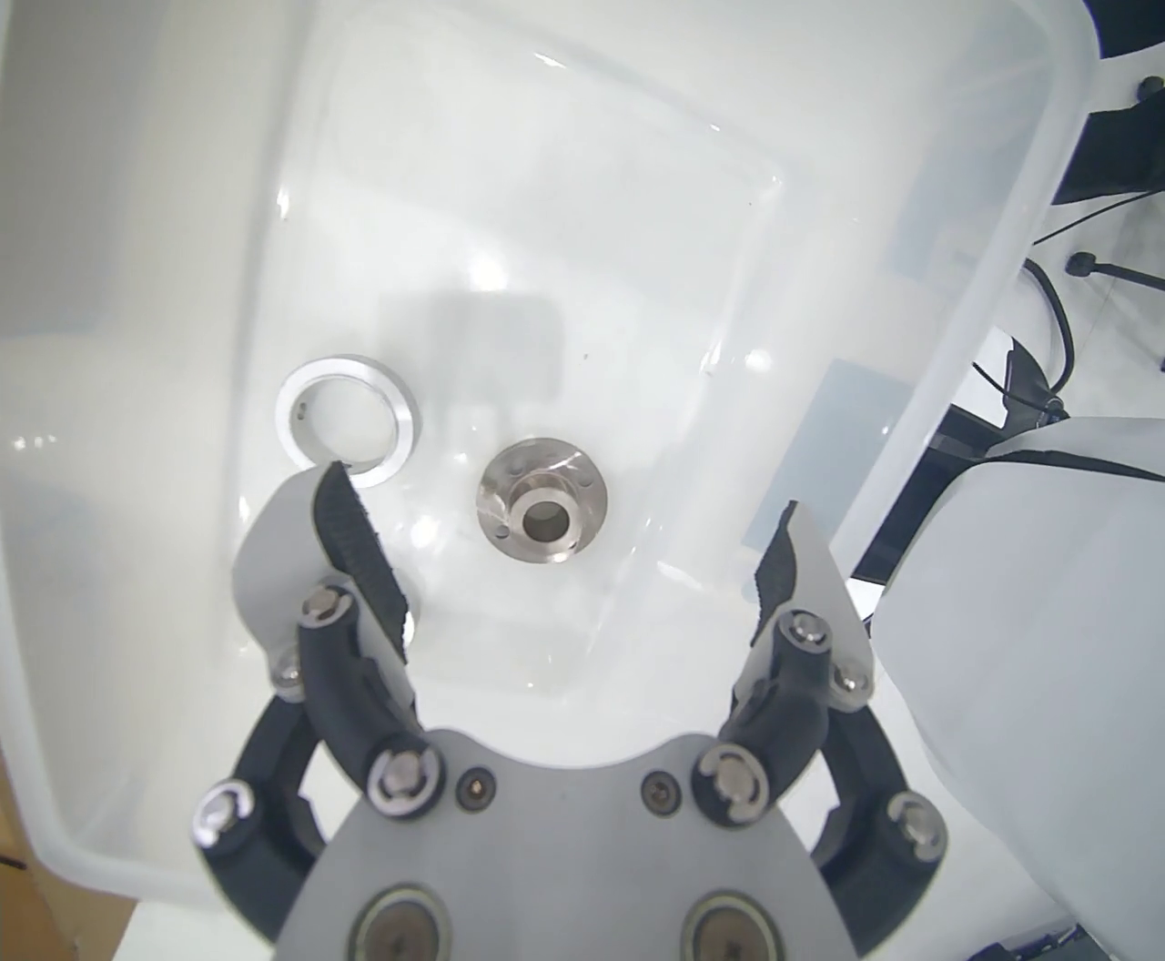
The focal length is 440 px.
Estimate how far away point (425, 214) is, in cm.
15.0
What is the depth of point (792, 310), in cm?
17.8
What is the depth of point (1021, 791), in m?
0.164
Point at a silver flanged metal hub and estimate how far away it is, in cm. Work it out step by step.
Pixel: (587, 494)
Opposite edges: (476, 500), (607, 500)
Apparent span = 607 - 476 = 131 px
Physical span: about 5.7 cm
Distance from the camera = focal length * physical span / apparent span = 440 * 5.7 / 131 = 19.1 cm
